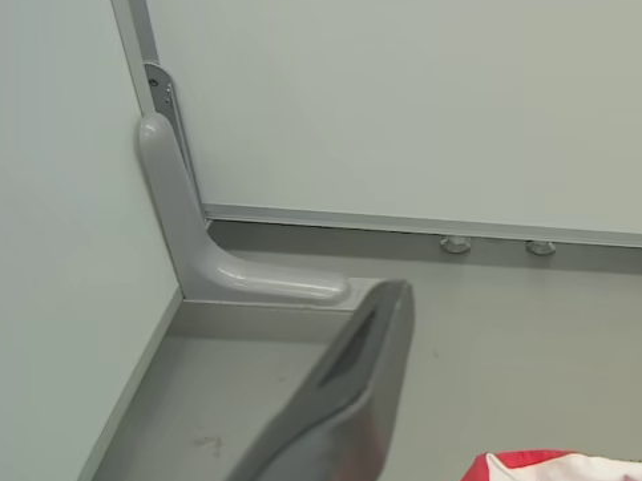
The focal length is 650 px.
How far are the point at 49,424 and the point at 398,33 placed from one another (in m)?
0.416

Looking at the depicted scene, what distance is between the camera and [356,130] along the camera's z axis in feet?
2.240

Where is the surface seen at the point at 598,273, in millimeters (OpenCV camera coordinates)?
(342, 39, 757)

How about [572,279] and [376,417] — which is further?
[572,279]

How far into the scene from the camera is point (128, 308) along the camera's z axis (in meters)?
0.576

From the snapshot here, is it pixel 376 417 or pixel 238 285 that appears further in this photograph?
pixel 238 285

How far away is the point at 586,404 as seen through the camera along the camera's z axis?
1.986ft

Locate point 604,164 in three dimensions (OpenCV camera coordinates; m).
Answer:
(0.298, -0.086, 0.647)

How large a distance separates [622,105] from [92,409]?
21.01 inches

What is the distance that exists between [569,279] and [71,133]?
0.542 meters

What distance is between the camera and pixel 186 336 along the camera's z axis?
74.0 cm

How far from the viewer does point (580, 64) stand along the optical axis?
0.586 m

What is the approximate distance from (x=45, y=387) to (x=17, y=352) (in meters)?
0.040

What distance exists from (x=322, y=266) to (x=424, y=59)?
0.971 feet

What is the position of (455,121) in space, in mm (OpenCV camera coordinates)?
(134, -123, 652)

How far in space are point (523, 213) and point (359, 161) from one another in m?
0.189

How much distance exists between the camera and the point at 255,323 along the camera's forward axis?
73.0 cm

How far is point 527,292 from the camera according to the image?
74.2cm

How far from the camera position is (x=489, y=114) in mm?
640

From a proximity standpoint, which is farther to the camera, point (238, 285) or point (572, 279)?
point (572, 279)

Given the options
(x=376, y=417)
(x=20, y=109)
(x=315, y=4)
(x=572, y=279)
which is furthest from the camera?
(x=572, y=279)

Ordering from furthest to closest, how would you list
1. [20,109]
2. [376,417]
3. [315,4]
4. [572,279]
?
[572,279], [315,4], [20,109], [376,417]

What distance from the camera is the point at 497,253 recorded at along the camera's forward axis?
806 mm
